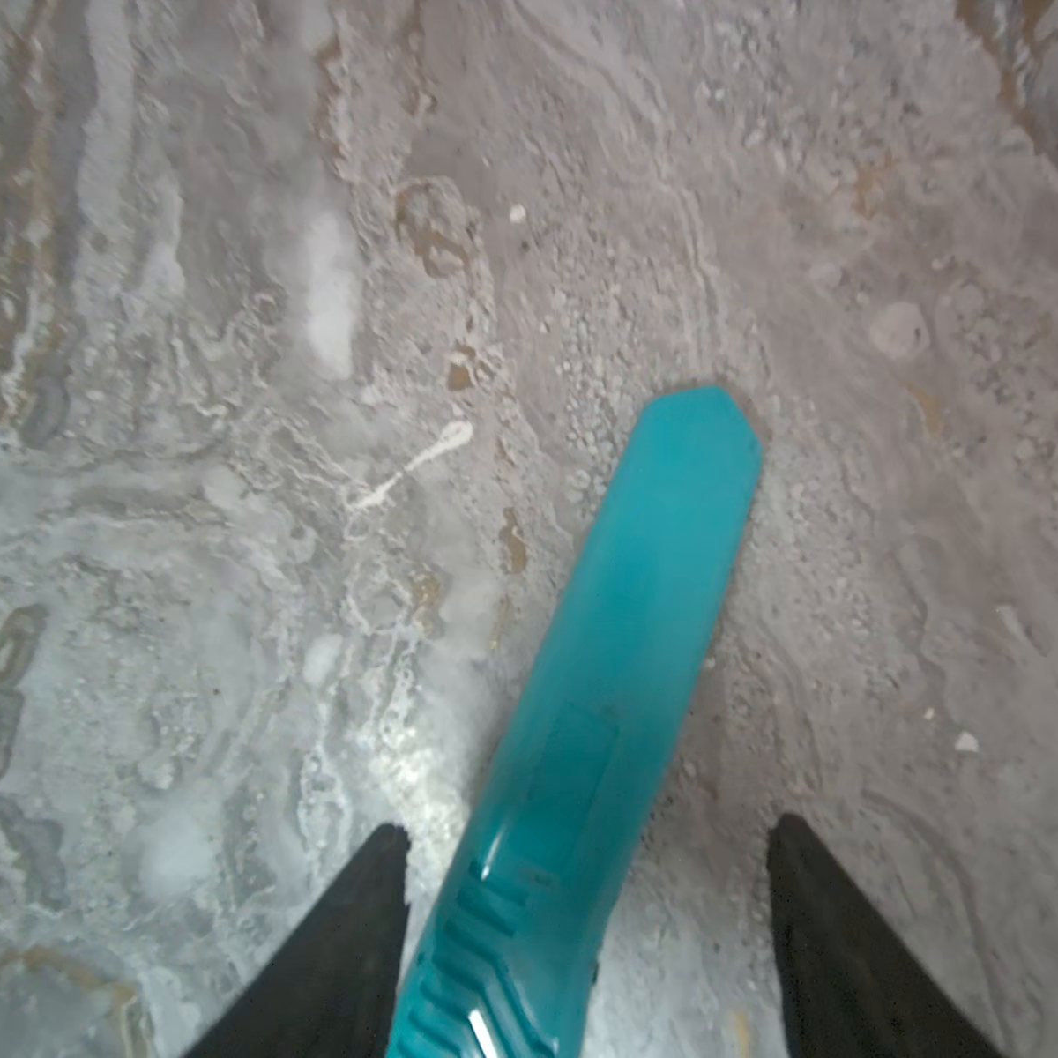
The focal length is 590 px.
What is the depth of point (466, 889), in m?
0.095
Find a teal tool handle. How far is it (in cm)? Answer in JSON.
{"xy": [507, 953], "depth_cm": 9.3}
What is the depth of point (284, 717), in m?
0.122
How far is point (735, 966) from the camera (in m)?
0.108
